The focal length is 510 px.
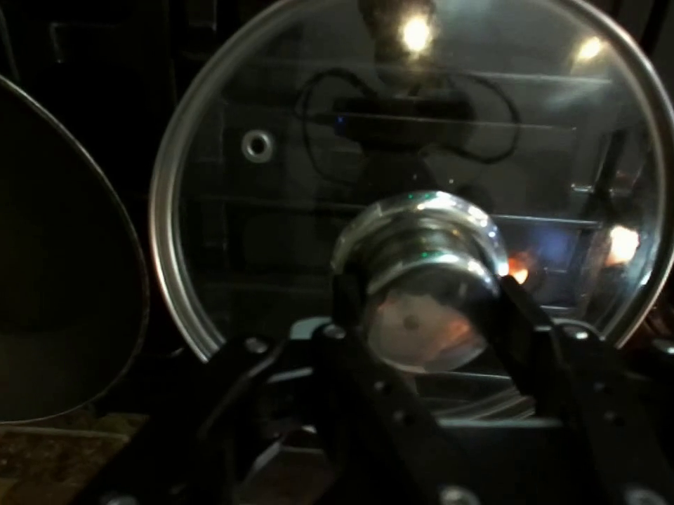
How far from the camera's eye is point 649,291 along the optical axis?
19.5 cm

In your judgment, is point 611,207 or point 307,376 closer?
point 307,376

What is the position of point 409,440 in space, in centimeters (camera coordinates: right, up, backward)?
(1.1, -3.0, -8.2)

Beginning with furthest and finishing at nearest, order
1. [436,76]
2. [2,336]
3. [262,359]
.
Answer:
[2,336], [436,76], [262,359]

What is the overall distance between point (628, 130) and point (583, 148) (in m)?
0.014

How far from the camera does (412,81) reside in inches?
6.66

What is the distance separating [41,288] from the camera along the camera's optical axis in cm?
27.8

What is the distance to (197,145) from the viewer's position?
17.6 cm

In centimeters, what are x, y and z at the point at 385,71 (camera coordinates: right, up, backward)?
(1.6, 5.9, -16.8)

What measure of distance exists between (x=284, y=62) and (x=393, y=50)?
0.114ft

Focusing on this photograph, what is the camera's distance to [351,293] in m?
0.149

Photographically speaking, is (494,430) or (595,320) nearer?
(494,430)

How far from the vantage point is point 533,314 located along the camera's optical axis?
5.47 inches

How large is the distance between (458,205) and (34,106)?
0.156 metres

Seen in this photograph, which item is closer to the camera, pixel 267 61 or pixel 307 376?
pixel 307 376

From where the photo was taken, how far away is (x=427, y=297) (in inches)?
5.95

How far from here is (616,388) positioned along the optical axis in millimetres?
98

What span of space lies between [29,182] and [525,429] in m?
0.248

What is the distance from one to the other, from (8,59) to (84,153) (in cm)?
9.3

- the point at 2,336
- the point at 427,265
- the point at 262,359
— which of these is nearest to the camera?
the point at 262,359

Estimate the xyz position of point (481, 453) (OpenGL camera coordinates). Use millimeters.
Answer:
(25, -35, -89)

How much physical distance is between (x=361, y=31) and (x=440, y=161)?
0.167 feet

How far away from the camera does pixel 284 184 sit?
186 millimetres
